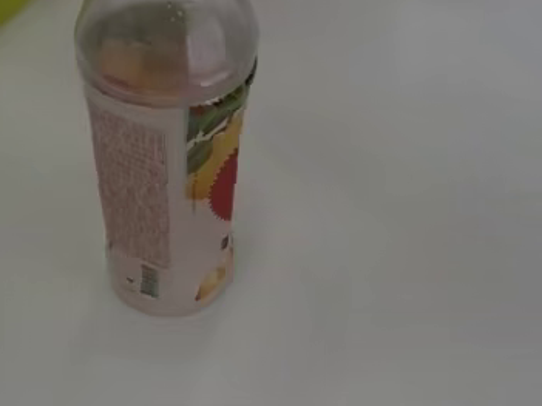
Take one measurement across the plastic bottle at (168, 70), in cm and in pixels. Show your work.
True size ≈ 6.2 cm
Endpoints: (81, 70), (254, 70)
Apparent size = 254 − 81 = 173 px
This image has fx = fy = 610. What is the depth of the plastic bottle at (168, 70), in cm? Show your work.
Distance from the camera = focal length × true size ÷ apparent size = 610 × 6.2 ÷ 173 = 21.9 cm
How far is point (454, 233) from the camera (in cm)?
36.8
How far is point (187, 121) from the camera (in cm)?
21.7
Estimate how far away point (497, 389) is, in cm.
31.3
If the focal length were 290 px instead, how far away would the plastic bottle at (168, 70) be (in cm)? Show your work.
Distance from the camera = focal length × true size ÷ apparent size = 290 × 6.2 ÷ 173 = 10.4 cm
